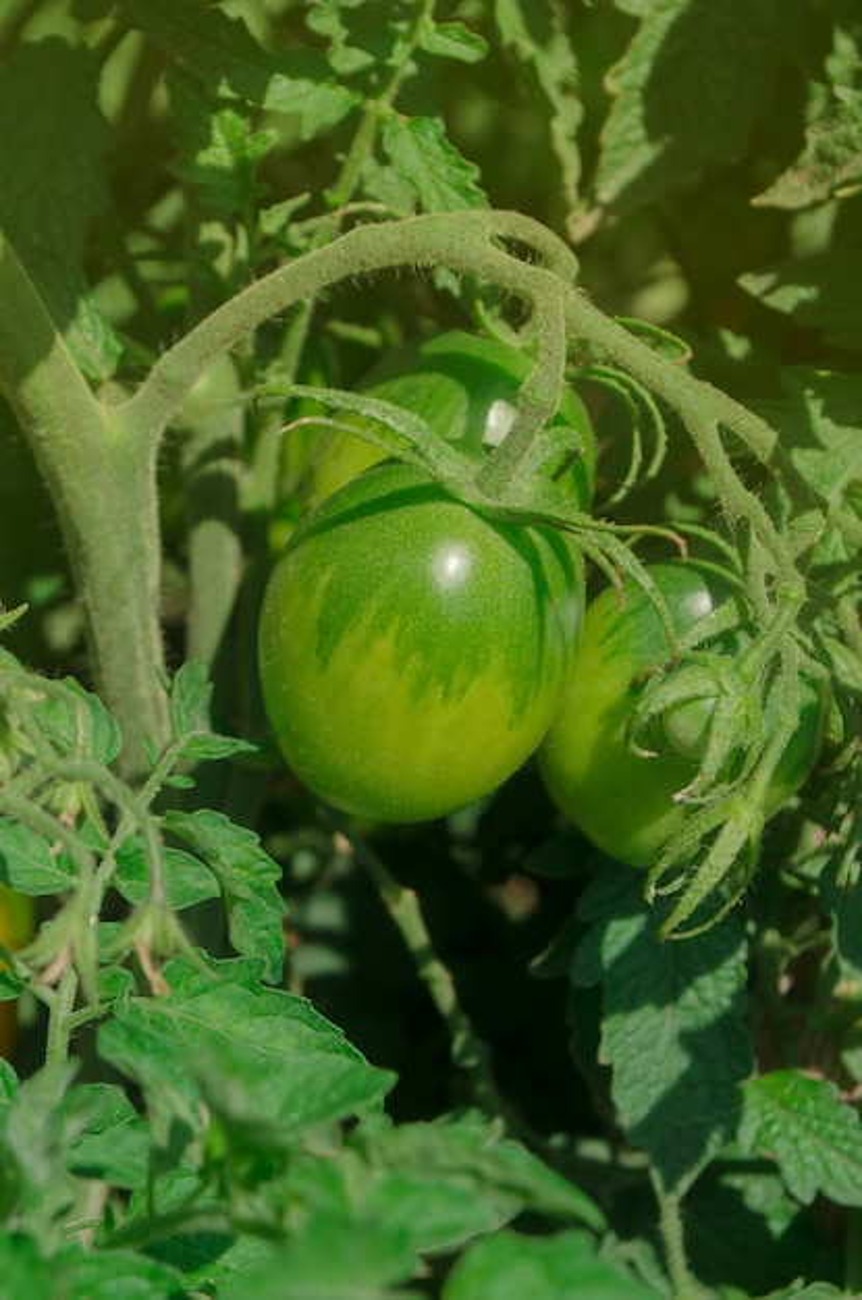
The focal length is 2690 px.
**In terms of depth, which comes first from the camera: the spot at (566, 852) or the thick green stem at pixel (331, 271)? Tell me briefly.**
The thick green stem at pixel (331, 271) is nearer the lens.

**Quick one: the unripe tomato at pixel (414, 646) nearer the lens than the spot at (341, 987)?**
Yes

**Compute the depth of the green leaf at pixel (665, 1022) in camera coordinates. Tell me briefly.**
About 49.7 centimetres.

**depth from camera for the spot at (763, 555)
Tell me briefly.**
About 45.5 centimetres from the camera.

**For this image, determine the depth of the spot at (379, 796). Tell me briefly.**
It's about 46.4 centimetres away.

